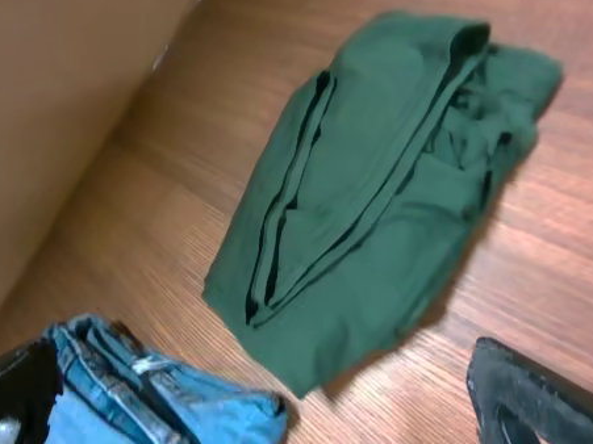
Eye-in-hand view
| approx. length of the folded green garment located at (x=371, y=195) (centimeters) | 22 |
| estimated width of the folded green garment located at (x=371, y=195) (centimeters) | 14 |
